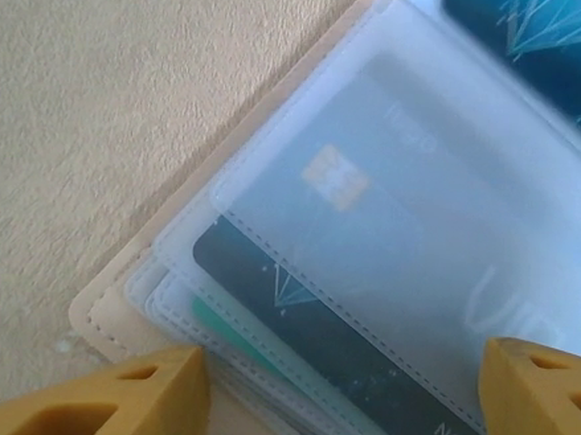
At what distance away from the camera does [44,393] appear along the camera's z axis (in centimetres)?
7.9

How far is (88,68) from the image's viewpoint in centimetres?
10.5

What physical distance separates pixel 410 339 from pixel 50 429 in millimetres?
59

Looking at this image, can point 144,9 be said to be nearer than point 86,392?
No

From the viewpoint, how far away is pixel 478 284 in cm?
9.7

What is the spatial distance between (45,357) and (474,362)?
0.081 meters

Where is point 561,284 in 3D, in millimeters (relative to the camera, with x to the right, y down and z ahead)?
(53, 13, 98)

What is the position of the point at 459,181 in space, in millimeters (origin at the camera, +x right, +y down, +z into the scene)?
(33, -7, 97)

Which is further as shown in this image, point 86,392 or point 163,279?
point 163,279

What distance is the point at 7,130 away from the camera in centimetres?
10.4

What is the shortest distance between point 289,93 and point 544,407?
0.071 meters

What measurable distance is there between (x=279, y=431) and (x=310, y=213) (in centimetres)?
4.0

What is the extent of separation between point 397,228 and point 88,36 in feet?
0.238

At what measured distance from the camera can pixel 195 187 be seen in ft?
0.345

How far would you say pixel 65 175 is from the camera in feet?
0.342

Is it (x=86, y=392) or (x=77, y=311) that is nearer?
(x=86, y=392)

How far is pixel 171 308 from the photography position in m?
0.098

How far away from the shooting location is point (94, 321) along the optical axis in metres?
0.104

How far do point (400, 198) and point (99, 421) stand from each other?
0.198ft

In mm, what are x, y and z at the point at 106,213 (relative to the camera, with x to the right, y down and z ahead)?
(-36, -1, 105)

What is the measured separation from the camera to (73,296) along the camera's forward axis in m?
0.104
